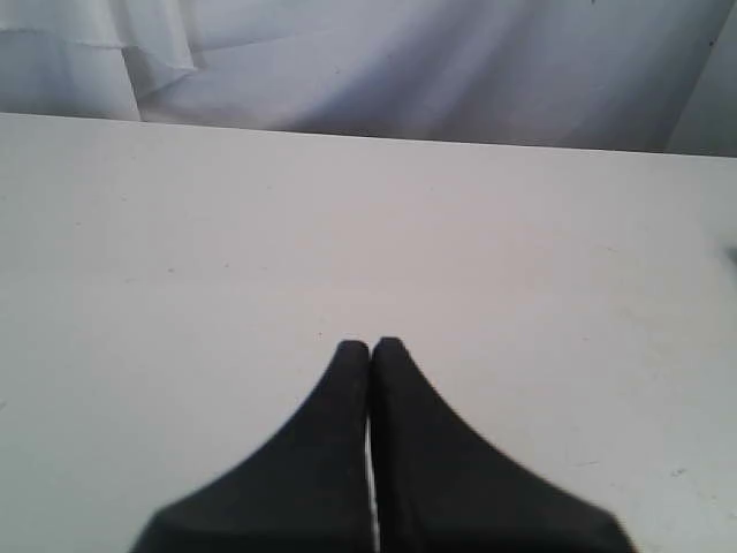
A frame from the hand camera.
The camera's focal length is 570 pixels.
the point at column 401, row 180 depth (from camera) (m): 0.598
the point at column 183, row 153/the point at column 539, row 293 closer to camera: point at column 539, row 293
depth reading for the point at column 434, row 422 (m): 0.083
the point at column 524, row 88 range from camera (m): 0.856
